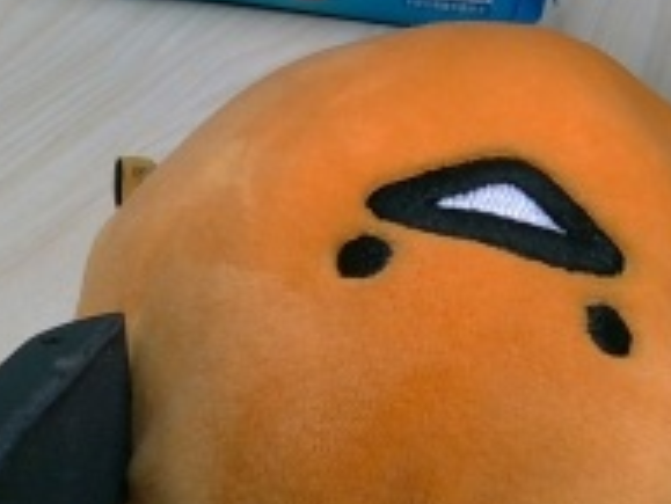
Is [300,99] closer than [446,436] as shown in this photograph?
No

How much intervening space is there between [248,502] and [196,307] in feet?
0.08

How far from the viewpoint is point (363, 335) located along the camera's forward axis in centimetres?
7.8

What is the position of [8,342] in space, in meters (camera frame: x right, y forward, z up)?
(-0.085, 0.197, -0.024)

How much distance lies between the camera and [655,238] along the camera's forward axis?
88mm

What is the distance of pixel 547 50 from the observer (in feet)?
0.32

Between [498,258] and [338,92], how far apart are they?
0.03m

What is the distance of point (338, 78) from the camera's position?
0.328 ft

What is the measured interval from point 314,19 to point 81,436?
302mm

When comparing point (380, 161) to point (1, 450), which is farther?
point (380, 161)

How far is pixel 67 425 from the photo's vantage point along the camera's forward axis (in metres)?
0.07

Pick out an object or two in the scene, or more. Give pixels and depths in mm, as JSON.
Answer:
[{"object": "plush toy", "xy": [450, 464], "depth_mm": 72}]

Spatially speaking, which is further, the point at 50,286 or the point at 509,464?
the point at 50,286

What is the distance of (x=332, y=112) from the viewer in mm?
95

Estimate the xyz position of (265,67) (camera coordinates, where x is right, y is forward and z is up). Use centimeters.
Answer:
(-2.8, 31.5, 7.5)

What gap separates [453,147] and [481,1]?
10.66 inches

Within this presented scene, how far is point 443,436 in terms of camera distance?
0.07m

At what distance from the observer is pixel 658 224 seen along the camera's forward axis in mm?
88
